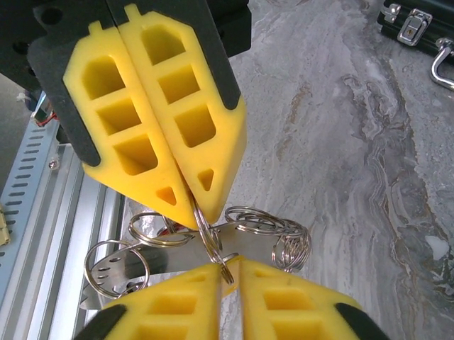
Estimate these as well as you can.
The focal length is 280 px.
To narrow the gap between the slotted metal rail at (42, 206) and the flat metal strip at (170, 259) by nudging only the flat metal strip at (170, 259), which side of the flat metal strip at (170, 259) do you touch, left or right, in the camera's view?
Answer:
right
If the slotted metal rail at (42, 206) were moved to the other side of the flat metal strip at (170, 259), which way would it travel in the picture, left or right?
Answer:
right
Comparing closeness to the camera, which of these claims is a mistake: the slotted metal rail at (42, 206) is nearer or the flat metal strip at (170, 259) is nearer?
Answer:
the slotted metal rail is nearer
